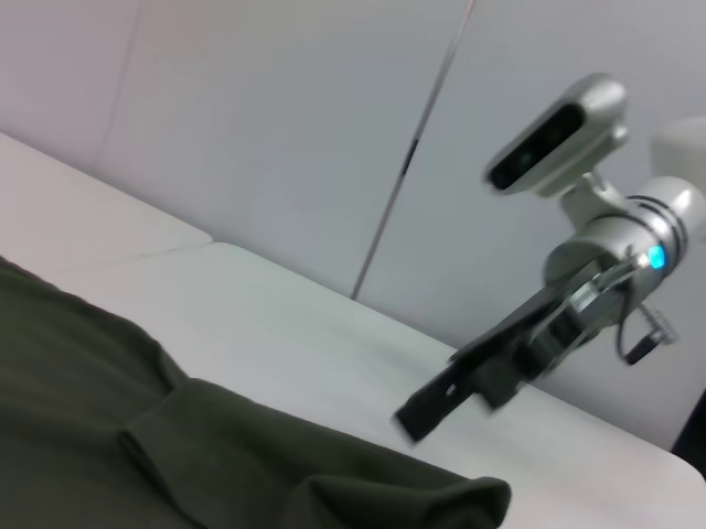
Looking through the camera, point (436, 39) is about 0.725 m away.
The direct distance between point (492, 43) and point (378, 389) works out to 0.384 m.
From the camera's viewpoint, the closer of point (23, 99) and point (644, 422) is point (644, 422).
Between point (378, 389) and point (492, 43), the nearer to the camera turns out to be point (378, 389).
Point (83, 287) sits 0.557 m from the camera.
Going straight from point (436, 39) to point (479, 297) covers 0.286 m.
